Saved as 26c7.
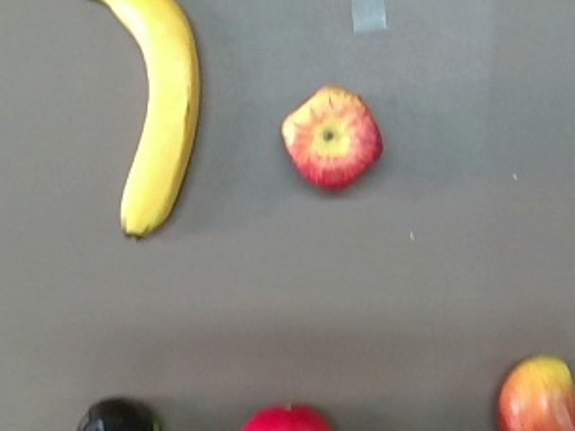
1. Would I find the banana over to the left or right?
left
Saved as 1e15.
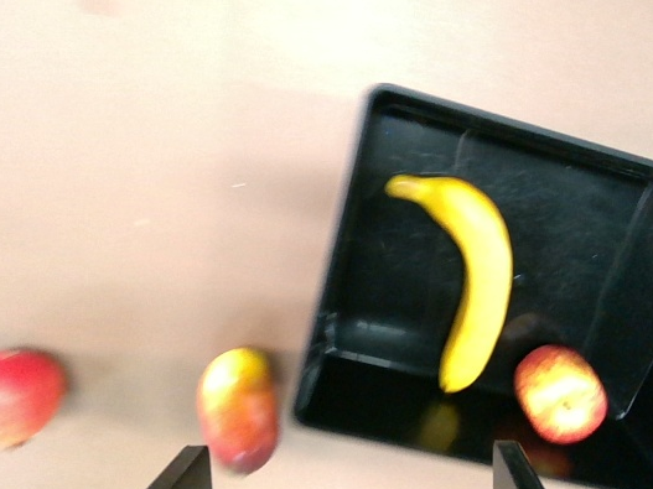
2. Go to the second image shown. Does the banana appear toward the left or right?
right
